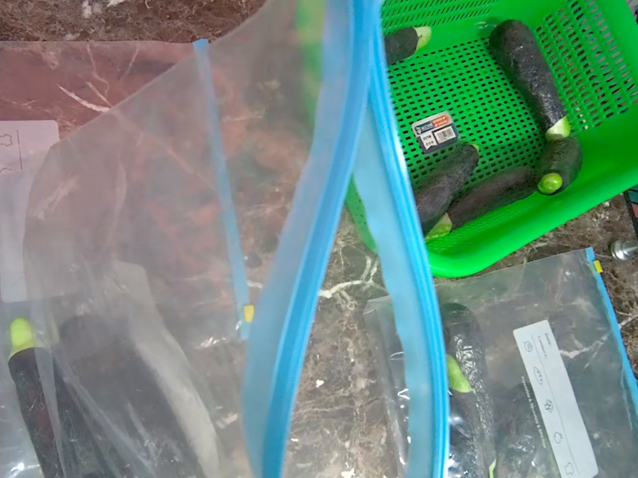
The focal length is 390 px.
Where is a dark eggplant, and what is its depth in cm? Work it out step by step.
Location: (563, 159)
Endpoints: (540, 158), (579, 173)
Size in the image = sqrt((579 - 540)^2 + (173 - 158)^2) = 42 px
True size ≈ 4.4 cm
Depth = focal length * true size / size in the image = 390 * 4.4 / 42 = 40.9 cm
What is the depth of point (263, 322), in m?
0.09
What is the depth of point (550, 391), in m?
0.37
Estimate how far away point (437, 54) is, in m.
0.44
